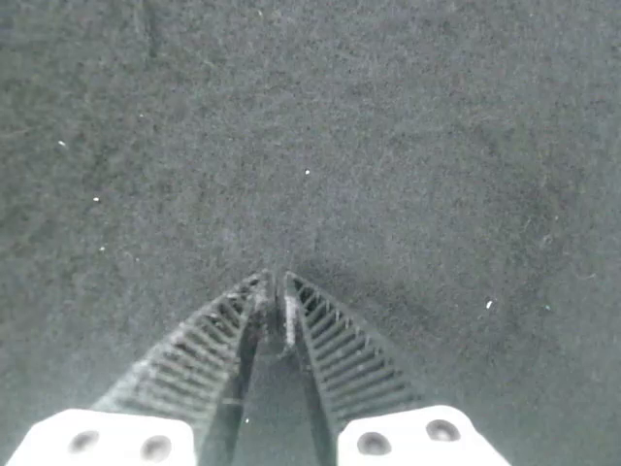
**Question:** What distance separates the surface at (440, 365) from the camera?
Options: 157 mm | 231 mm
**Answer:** 157 mm

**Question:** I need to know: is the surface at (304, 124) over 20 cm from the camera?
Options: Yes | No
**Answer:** No

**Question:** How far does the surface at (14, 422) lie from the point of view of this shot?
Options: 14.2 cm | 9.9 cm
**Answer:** 14.2 cm

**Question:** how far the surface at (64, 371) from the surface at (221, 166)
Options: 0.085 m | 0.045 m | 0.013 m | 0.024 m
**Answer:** 0.085 m

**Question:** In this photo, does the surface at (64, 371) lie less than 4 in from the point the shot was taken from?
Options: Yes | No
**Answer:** No

